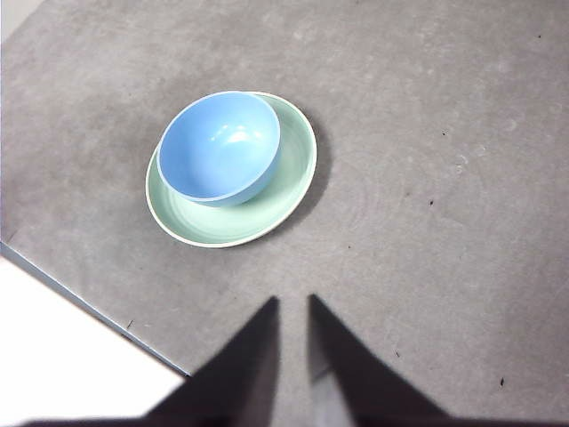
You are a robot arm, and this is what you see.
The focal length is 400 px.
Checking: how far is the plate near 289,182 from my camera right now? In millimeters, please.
roughly 438 mm
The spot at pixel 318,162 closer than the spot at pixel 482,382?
no
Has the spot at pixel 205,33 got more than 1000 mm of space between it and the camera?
no
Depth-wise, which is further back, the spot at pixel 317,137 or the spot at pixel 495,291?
the spot at pixel 317,137
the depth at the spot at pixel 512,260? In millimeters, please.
roughly 357 mm
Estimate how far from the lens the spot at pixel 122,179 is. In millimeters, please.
roughly 505 mm
